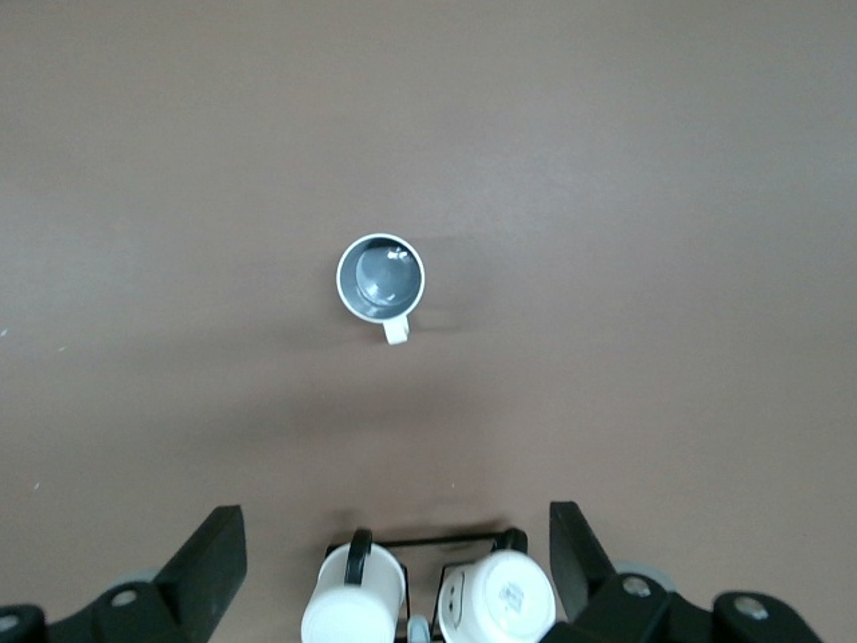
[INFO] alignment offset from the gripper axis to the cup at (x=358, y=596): left 5 centimetres, down 23 centimetres
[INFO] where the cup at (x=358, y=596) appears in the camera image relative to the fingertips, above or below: below
